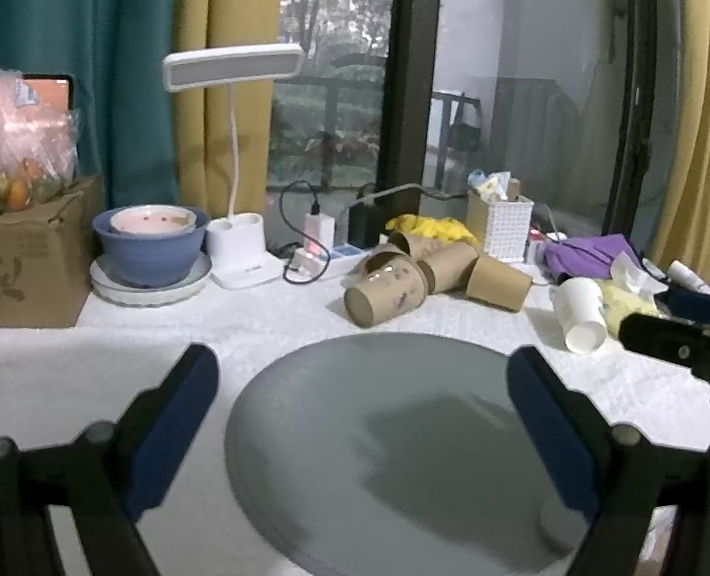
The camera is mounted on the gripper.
**Checking: how far is point [467, 395] from my camera right now?**
36 centimetres

**Checking: how far is point [48, 92] from my camera right now?**
39 centimetres

**Checking: how far is point [258, 442] from my camera right now?**
29 centimetres

**Checking: how far is point [103, 297] from my camera right now?**
45 centimetres

**Checking: how far is point [670, 46] from my camera right now?**
85 centimetres

**Checking: how far is point [553, 403] from my camera right now?**
9 centimetres

**What's the distance to point [87, 235] from the camera position?**
44 centimetres

